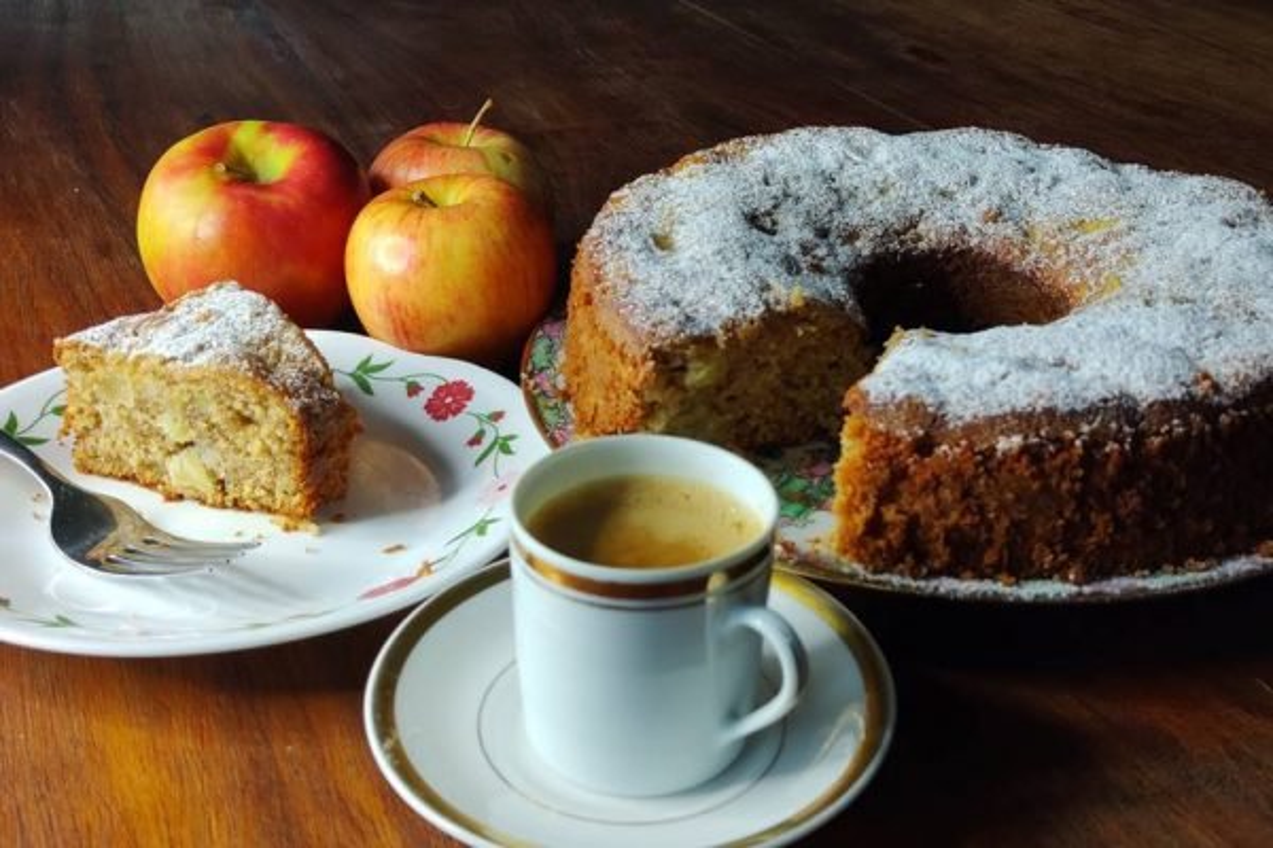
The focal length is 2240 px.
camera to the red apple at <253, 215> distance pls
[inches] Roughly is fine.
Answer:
28 in
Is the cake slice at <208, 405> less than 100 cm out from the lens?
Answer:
yes
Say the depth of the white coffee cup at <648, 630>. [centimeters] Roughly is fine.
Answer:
50 cm
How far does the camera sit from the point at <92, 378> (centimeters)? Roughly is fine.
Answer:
65 cm
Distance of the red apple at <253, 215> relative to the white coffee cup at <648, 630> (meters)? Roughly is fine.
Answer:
0.27 m
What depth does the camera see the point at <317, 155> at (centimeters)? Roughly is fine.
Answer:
73 cm
